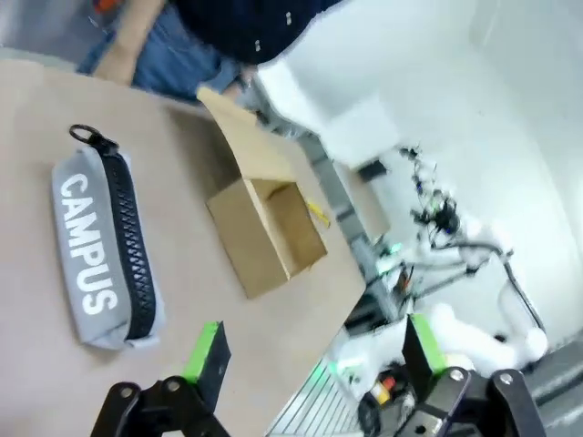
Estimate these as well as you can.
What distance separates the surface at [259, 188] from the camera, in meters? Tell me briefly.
The depth is 0.66 metres.
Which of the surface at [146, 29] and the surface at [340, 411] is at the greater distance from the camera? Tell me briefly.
The surface at [340, 411], by depth.
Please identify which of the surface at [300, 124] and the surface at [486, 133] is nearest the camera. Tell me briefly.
The surface at [300, 124] sits closer.
